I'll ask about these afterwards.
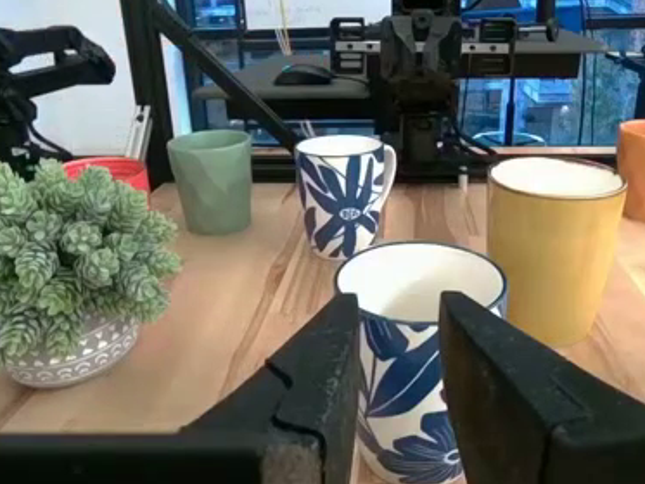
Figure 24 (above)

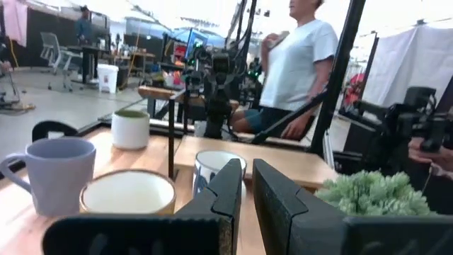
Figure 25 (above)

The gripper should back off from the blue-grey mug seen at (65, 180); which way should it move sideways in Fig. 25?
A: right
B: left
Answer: A: right
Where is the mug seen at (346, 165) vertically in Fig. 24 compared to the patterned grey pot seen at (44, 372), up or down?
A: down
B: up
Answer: B: up
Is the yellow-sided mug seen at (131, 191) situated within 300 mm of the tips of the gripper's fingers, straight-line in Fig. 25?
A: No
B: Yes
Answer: B: Yes
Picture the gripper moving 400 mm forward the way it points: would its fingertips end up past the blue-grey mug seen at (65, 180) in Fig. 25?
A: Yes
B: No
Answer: A: Yes
